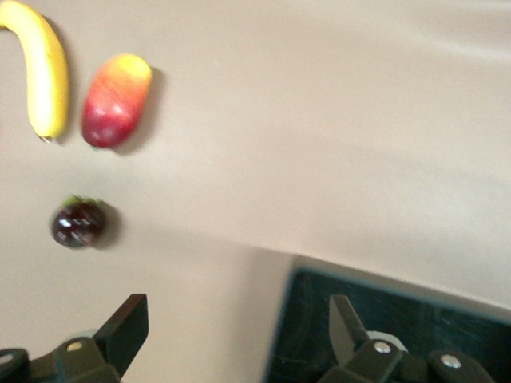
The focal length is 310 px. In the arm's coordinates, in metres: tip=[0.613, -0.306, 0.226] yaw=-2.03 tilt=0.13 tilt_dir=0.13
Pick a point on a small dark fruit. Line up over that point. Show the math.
Small dark fruit: pixel (78, 223)
Going straight down, the gripper lands at: (264, 248)
Error right in the image ≈ -0.217 m
Error up in the image ≈ 0.037 m
Image right, in the arm's axes = (cos(yaw), sin(yaw)) = (cos(-2.03), sin(-2.03)) = (-0.443, -0.896)
Image up, in the arm's axes = (-sin(yaw), cos(yaw)) = (0.896, -0.443)
Move = error right × image right + error up × image up = -0.217 × (-0.443, -0.896) + 0.037 × (0.896, -0.443) = (0.129, 0.178) m
Target = tip + move = (0.613, -0.306) + (0.129, 0.178) = (0.742, -0.128) m
Distance to move = √(0.129² + 0.178²) = 0.220 m
Lined up before the move (within 0.02 m)? 0.220 ≥ 0.02, so no
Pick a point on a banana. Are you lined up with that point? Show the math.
Banana: pixel (45, 57)
Going straight down, the gripper lands at: (264, 248)
Error right in the image ≈ -0.265 m
Error up in the image ≈ 0.244 m
Image right, in the arm's axes = (cos(yaw), sin(yaw)) = (cos(-2.03), sin(-2.03)) = (-0.443, -0.896)
Image up, in the arm's axes = (-sin(yaw), cos(yaw)) = (0.896, -0.443)
Move = error right × image right + error up × image up = -0.265 × (-0.443, -0.896) + 0.244 × (0.896, -0.443) = (0.336, 0.129) m
Target = tip + move = (0.613, -0.306) + (0.336, 0.129) = (0.949, -0.177) m
Distance to move = √(0.336² + 0.129²) = 0.360 m
Lined up (within 0.02 m)? 0.360 ≥ 0.02, so no
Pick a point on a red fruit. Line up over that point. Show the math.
Red fruit: pixel (120, 88)
Going straight down, the gripper lands at: (264, 248)
Error right in the image ≈ -0.161 m
Error up in the image ≈ 0.194 m
Image right, in the arm's axes = (cos(yaw), sin(yaw)) = (cos(-2.03), sin(-2.03)) = (-0.443, -0.896)
Image up, in the arm's axes = (-sin(yaw), cos(yaw)) = (0.896, -0.443)
Move = error right × image right + error up × image up = -0.161 × (-0.443, -0.896) + 0.194 × (0.896, -0.443) = (0.245, 0.058) m
Target = tip + move = (0.613, -0.306) + (0.245, 0.058) = (0.858, -0.248) m
Distance to move = √(0.245² + 0.058²) = 0.252 m
Lined up before the move (within 0.02 m)? 0.252 ≥ 0.02, so no
